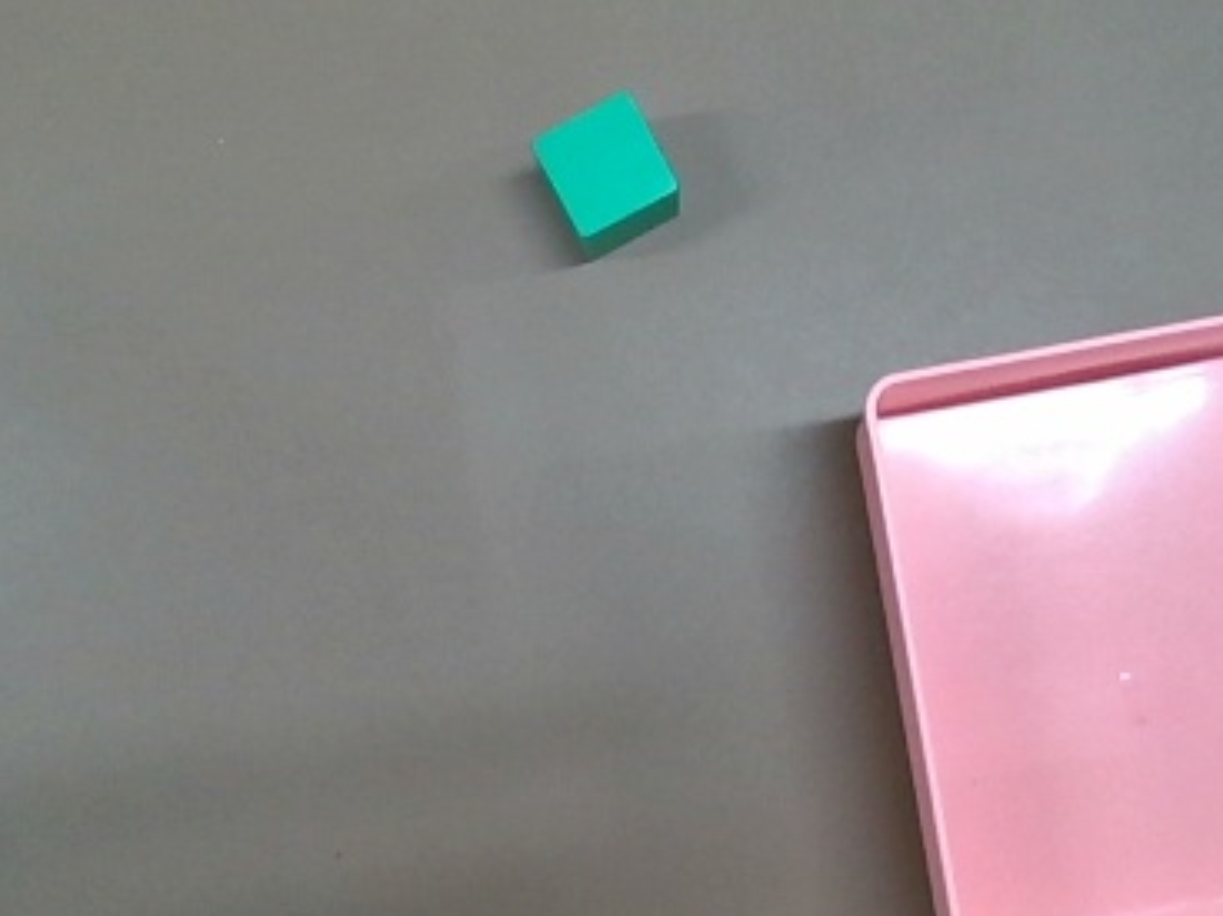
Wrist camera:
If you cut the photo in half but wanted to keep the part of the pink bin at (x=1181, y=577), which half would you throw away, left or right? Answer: left
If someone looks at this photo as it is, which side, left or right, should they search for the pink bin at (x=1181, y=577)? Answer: right
